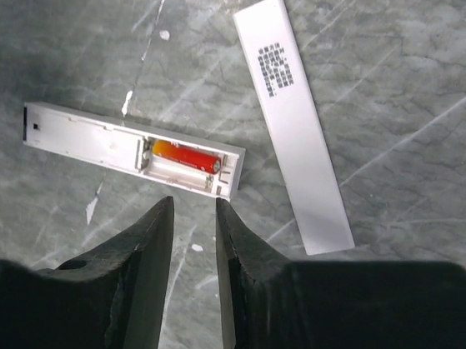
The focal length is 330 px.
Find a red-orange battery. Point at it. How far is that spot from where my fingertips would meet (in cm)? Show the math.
Where the fingertips would meet: pixel (193, 205), depth: about 14.9 cm
Red-orange battery: pixel (187, 156), depth: about 18.8 cm
Ahead = object depth - fingertip depth = 18.8 - 14.9 = 3.9 cm
Right of the fingertips: about -0.5 cm
Down from the fingertips: about -2.4 cm
Straight-line distance = sqrt(ahead^2 + right^2 + down^2) = sqrt(3.9^2 + (-0.5)^2 + (-2.4)^2) = 4.6 cm
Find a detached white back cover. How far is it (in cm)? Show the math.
Location: (263, 24)
Edges: (256, 3), (330, 252)
Apparent span = sqrt((330 - 256)^2 + (252 - 3)^2) = 260 px
Physical span: about 15.0 cm
Distance from the camera = focal length * physical span / apparent span = 330 * 15.0 / 260 = 19.0 cm
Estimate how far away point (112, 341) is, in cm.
6.6
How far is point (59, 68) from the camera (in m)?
0.231
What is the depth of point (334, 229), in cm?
19.4
